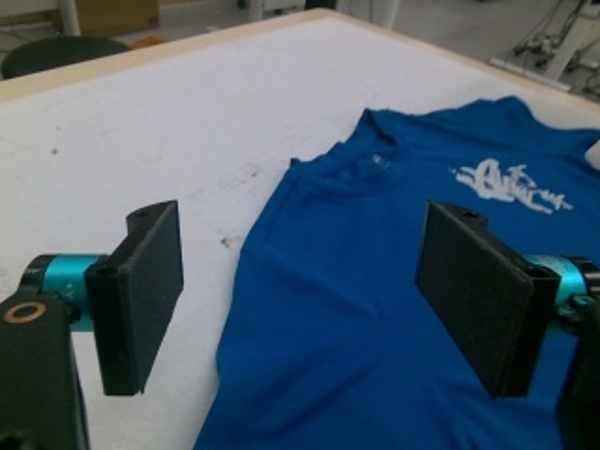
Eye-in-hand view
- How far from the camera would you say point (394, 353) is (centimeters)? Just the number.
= 21.4
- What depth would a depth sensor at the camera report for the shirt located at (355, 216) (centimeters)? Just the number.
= 29.3
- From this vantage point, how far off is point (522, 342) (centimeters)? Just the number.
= 7.8
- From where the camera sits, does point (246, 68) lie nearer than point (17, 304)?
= no
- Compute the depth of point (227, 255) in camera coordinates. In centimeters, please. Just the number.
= 24.7
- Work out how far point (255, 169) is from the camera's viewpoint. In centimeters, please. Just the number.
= 31.8
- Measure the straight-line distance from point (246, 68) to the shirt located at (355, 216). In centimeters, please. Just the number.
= 26.4
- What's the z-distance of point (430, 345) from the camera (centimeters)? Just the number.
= 22.3
